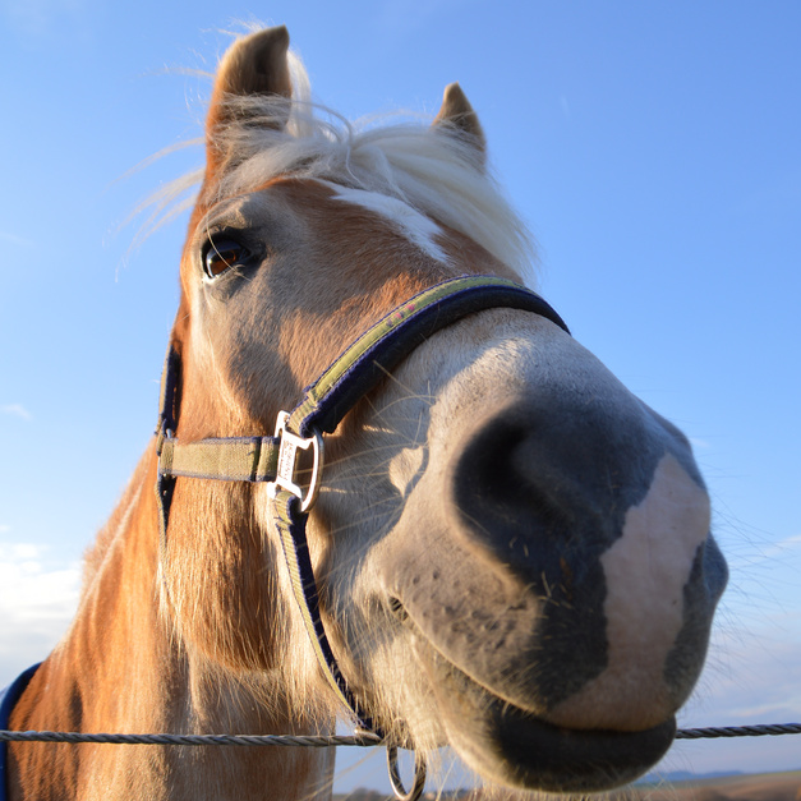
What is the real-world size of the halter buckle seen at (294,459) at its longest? 59 millimetres
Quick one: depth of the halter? 509 millimetres
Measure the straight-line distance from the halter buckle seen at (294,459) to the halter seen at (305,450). 10 millimetres
